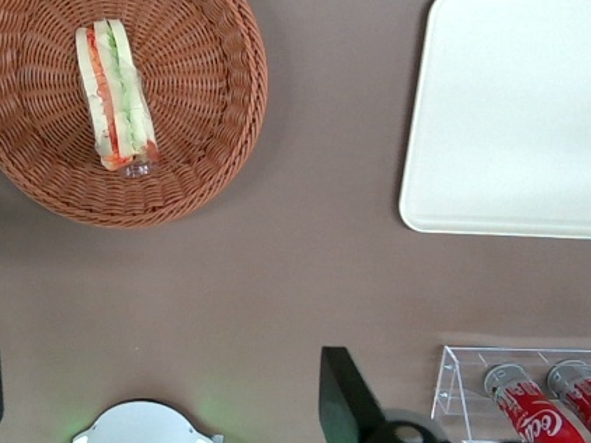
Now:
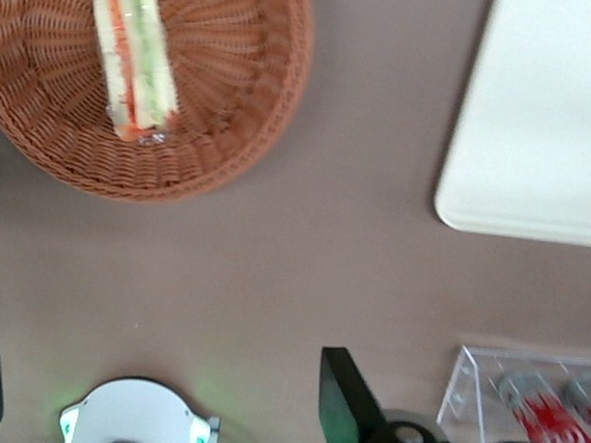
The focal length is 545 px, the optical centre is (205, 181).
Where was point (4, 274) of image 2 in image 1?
[12, 307]
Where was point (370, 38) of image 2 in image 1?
[322, 67]
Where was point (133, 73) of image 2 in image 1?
[114, 111]
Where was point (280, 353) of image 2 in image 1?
[274, 365]
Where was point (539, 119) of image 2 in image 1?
[482, 127]
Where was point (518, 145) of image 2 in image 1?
[467, 151]
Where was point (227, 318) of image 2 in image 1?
[221, 335]
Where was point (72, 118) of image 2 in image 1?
[65, 158]
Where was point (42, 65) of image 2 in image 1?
[36, 113]
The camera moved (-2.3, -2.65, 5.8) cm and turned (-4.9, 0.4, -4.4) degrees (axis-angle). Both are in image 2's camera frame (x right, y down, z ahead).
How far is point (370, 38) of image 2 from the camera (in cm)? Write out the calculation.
In image 1: (322, 67)
Lens distortion: small
With the camera's turn undone = (322, 67) rotated by (4.9, -0.4, 4.4) degrees = (331, 27)
Parallax in x = 331 - 370 = -39 px
Pixels from centre = 331 - 205 = 126 px
Depth = (focal length · move right - pixels from centre · move ahead) / parallax = (545 · (-2.3) - 126 · 5.8) / (-39) = (-1253.5 - 730.8) / (-39) = -1984.3 / (-39) = 50.9 cm
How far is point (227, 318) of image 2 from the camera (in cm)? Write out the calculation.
In image 1: (221, 335)
Lens distortion: small
With the camera's turn undone = (221, 335) rotated by (4.9, -0.4, 4.4) degrees = (207, 286)
Parallax in y = 286 - 318 = -32 px
Pixels from centre = 286 - 181 = 105 px
Depth = (focal length · move down - pixels from centre · move ahead) / parallax = (545 · (-2.65) - 105 · 5.8) / (-32) = (-1444.25 - 609) / (-32) = -2053.25 / (-32) = 64.2 cm
